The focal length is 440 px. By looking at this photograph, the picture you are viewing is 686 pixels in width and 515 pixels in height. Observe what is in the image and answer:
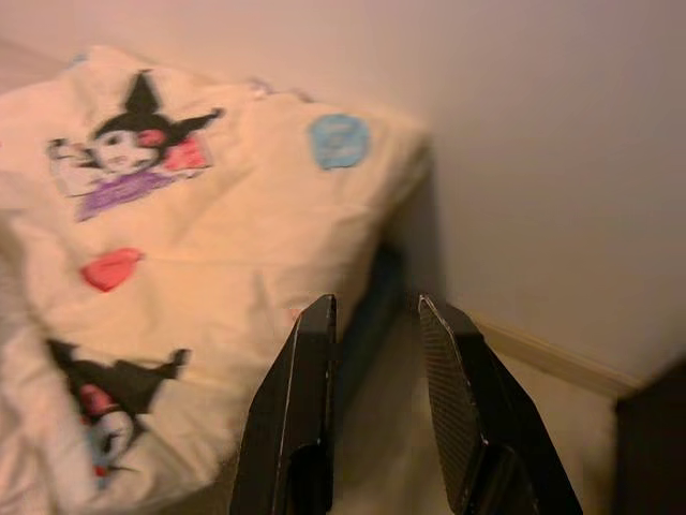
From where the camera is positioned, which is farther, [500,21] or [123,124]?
[123,124]

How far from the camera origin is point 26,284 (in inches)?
18.70

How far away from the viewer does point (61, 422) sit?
0.332 meters

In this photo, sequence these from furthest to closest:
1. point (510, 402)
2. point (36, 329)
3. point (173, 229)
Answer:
point (173, 229) > point (36, 329) > point (510, 402)

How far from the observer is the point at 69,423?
1.096ft

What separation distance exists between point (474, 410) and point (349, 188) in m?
0.478

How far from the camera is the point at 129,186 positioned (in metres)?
0.581

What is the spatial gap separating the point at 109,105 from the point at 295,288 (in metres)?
0.463

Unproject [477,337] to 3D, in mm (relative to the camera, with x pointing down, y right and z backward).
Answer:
(16, 27, -88)

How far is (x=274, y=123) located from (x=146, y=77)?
0.828 feet

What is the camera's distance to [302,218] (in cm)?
51.2

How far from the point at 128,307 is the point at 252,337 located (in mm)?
140

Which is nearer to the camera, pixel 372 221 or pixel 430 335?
pixel 430 335

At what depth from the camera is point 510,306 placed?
78.9cm

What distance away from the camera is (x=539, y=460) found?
6.6cm

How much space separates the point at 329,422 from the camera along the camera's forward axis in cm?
7.2

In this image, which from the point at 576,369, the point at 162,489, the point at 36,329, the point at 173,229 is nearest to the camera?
the point at 162,489

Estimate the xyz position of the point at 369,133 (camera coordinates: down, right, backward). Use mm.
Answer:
(-163, 36, -585)

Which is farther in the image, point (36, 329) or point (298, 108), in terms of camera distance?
point (298, 108)

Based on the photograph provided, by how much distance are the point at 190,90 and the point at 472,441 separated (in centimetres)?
71.9

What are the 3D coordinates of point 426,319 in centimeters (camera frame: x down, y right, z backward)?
(1.6, 2.1, -10.9)

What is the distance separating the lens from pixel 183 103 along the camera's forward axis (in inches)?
26.26

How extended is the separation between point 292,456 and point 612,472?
3.009 feet
